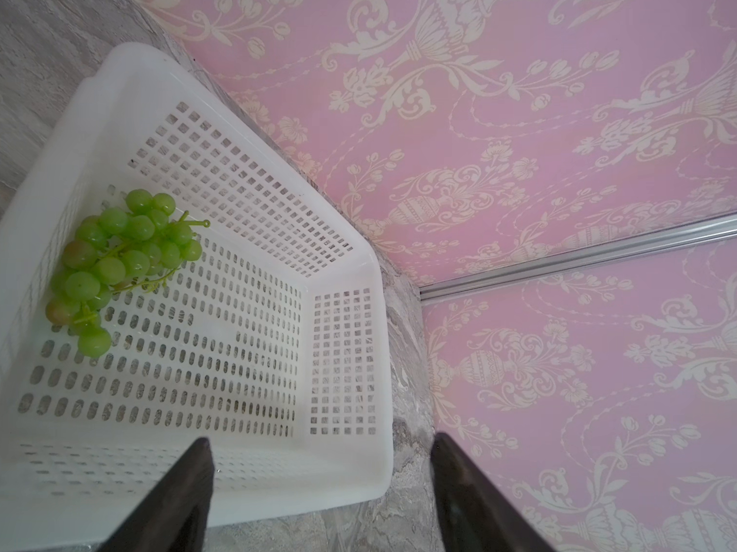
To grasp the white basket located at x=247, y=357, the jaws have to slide left.
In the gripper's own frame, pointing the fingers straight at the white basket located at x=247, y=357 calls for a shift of 0.082m to the left and 0.156m down.
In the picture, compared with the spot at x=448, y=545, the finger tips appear higher.
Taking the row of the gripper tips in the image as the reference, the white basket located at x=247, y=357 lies above it.
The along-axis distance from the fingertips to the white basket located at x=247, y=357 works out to 0.212m.
